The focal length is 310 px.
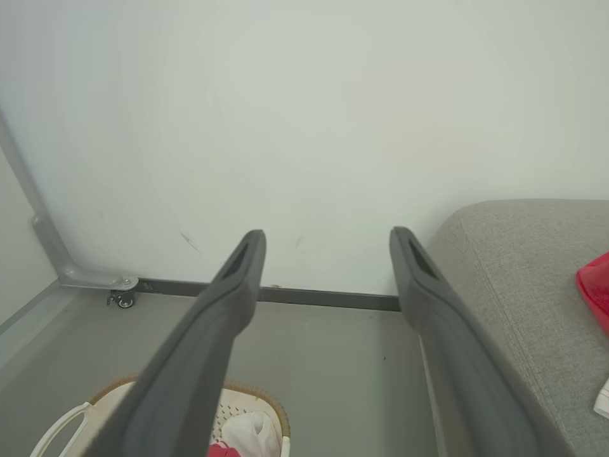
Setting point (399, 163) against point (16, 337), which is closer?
point (399, 163)

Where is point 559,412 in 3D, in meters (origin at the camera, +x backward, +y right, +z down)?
(-0.222, 0.188, 0.136)

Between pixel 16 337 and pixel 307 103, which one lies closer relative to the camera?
pixel 307 103

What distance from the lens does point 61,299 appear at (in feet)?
2.626

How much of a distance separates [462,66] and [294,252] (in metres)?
0.450

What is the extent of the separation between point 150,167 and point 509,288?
635 mm

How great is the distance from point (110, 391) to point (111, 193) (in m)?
0.413

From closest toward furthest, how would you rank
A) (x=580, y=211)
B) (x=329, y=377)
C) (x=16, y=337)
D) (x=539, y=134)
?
(x=580, y=211)
(x=539, y=134)
(x=329, y=377)
(x=16, y=337)

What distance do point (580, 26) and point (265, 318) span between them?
74.3 centimetres

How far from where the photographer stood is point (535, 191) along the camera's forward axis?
0.512 m

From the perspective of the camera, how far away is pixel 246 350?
2.202 feet

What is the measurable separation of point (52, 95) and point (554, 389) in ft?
2.754

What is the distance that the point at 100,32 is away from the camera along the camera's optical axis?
1.665ft

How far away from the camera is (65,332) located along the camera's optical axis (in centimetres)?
74.4

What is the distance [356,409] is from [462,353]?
579 millimetres

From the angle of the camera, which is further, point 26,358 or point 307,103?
point 26,358

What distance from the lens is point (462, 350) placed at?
0.213 ft

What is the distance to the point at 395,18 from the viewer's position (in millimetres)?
422

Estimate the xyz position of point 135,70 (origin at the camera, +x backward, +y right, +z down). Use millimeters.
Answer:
(-533, -286, -268)

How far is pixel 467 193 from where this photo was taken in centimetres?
53.8

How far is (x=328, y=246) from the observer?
663 millimetres

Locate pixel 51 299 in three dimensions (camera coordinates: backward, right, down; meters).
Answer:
(-0.769, -0.620, 0.175)

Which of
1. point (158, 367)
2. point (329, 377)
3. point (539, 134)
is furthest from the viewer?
point (329, 377)
